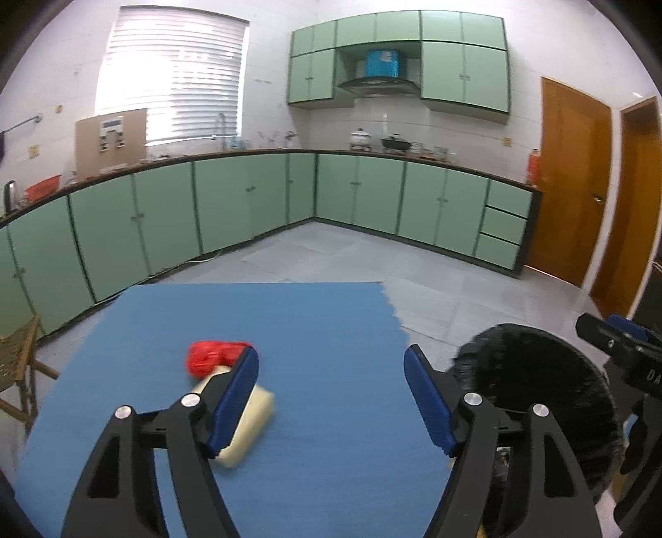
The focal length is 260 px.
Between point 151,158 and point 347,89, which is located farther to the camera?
point 347,89

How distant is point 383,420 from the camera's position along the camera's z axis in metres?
0.24

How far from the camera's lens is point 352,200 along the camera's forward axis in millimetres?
2315

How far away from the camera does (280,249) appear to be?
6.427 feet

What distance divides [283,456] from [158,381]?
0.614 ft

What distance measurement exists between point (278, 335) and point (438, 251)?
6.529 ft

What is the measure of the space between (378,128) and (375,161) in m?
0.67

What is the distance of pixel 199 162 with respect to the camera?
1376mm

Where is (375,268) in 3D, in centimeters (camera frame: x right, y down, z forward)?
(30.2, -9.6, 173.4)

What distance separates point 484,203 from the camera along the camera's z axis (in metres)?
1.66

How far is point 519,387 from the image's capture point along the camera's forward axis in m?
0.35

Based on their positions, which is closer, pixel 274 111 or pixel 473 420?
pixel 473 420

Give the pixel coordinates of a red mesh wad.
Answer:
(209, 358)

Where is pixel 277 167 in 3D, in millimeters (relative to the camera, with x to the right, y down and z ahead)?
(-463, -973, 1962)

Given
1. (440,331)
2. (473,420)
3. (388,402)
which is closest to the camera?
(473,420)

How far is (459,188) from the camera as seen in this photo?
173.4cm

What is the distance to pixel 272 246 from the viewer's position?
2008mm

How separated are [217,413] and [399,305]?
134.4 centimetres
